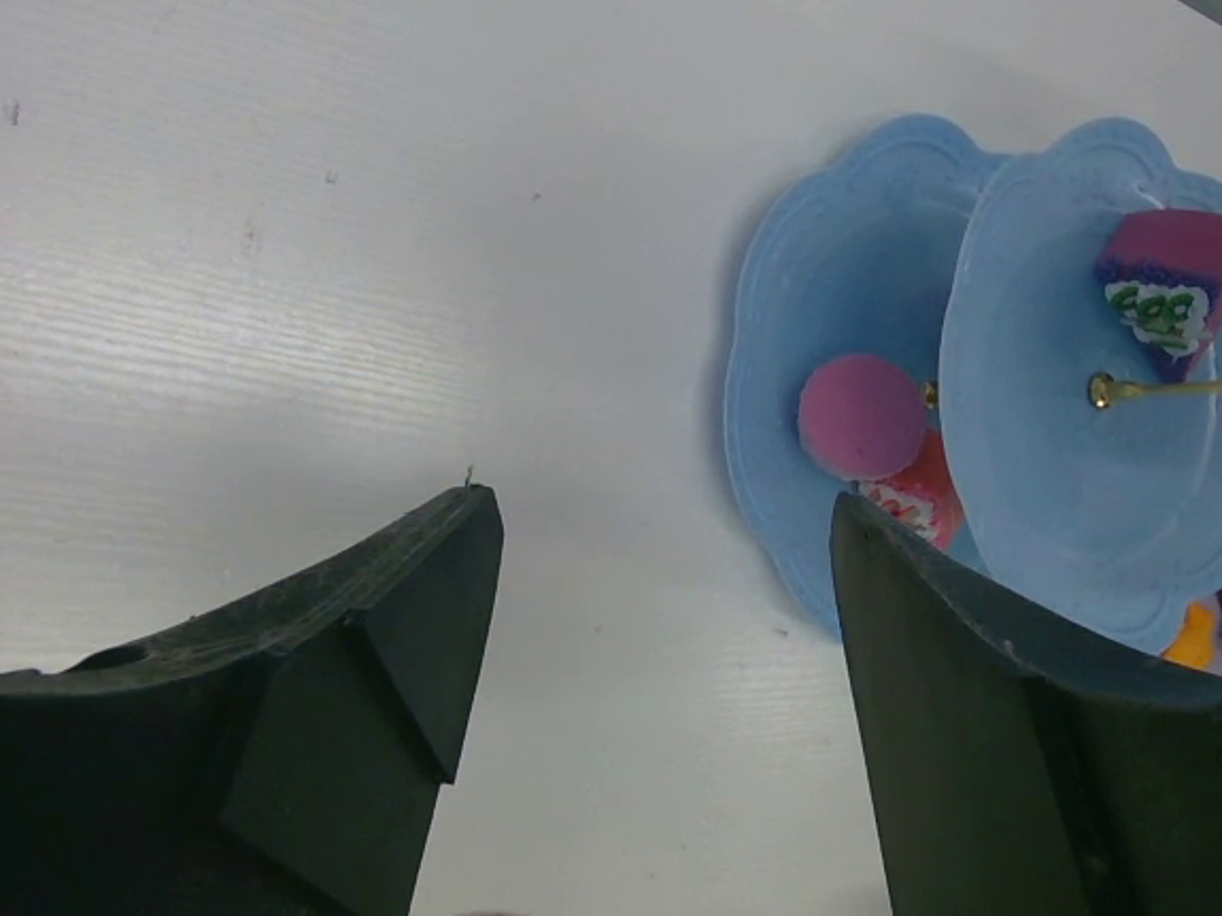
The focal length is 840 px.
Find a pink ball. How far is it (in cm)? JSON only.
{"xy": [861, 411], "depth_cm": 35.7}
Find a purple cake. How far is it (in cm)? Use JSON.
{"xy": [1174, 266], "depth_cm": 30.2}
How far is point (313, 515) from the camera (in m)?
0.30
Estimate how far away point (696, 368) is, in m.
0.36
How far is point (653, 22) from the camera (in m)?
0.35
